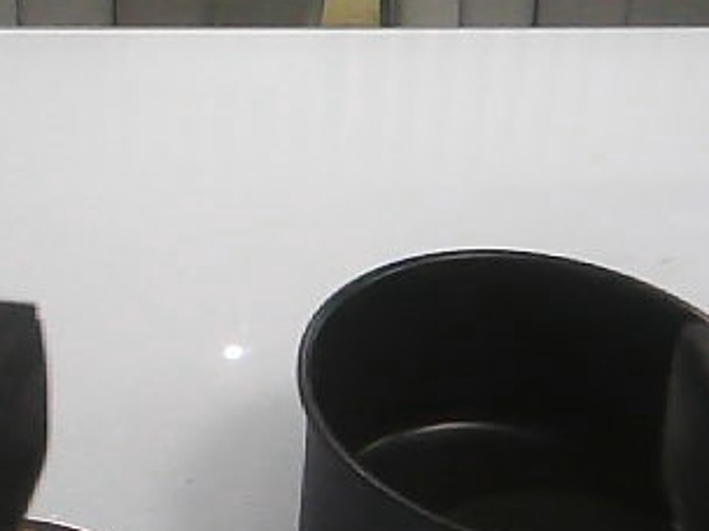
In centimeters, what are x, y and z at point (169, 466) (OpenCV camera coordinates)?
(-7.5, 8.1, 47.9)

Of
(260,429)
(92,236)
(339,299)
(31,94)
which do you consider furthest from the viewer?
(31,94)

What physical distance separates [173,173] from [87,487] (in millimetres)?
274

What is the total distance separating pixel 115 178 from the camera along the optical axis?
2.268 feet

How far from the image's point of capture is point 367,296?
44.8 cm

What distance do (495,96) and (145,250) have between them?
337mm

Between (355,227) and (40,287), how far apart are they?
0.180m

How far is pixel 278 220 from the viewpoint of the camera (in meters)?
0.663

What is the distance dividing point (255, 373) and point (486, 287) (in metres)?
0.125

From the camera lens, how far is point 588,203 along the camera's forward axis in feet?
2.334

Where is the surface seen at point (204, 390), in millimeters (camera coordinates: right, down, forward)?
(-67, 55, 523)

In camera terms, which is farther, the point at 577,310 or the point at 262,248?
the point at 262,248

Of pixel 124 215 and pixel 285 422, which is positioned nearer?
pixel 285 422

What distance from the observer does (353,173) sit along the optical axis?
0.719 m

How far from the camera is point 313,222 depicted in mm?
664

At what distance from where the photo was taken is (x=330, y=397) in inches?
17.54

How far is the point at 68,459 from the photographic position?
0.479 meters

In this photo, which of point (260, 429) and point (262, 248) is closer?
point (260, 429)

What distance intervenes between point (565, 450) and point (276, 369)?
13.6 centimetres

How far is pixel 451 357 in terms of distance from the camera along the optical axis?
48.8cm

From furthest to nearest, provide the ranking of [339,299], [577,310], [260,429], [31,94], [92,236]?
[31,94]
[92,236]
[260,429]
[577,310]
[339,299]

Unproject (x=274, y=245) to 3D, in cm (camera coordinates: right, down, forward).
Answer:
(-4.5, -1.1, 63.7)

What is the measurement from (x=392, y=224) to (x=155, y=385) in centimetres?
19.9
